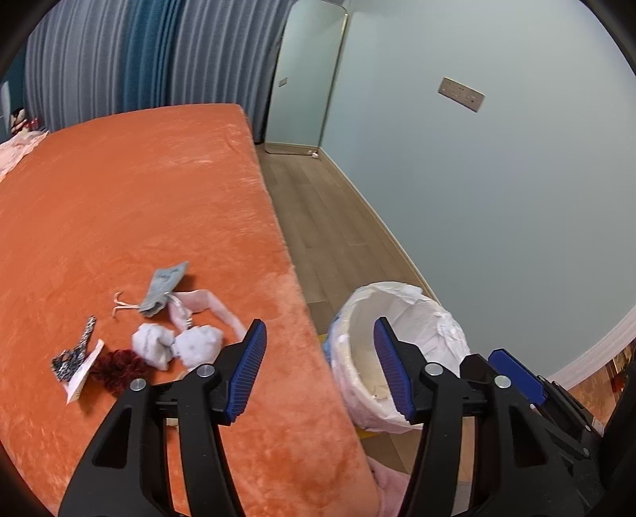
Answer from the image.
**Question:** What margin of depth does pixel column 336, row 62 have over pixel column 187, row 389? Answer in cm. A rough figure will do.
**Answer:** about 146 cm

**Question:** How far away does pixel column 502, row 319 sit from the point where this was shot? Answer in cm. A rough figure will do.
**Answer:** about 74 cm

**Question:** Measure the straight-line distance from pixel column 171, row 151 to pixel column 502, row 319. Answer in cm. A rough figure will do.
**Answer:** about 134 cm

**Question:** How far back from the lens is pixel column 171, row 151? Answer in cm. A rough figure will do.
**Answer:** about 63 cm

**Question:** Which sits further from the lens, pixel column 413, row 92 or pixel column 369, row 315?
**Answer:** pixel column 413, row 92

